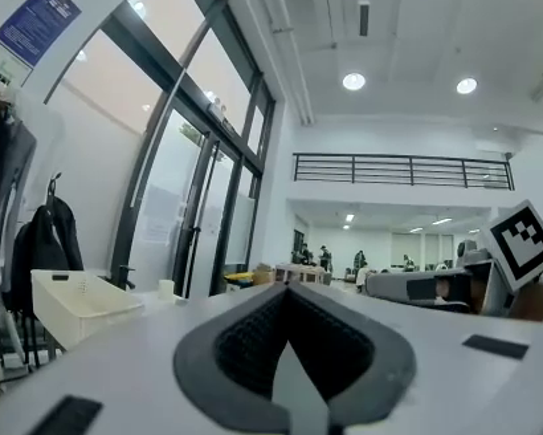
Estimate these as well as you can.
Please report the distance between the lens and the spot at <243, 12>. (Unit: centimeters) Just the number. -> 216.4
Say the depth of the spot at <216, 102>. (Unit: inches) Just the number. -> 89.5
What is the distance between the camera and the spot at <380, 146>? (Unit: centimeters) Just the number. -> 451.1
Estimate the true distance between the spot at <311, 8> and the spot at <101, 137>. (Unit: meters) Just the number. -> 3.938
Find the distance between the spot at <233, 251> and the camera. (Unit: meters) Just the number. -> 3.417
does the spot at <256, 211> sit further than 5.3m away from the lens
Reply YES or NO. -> NO
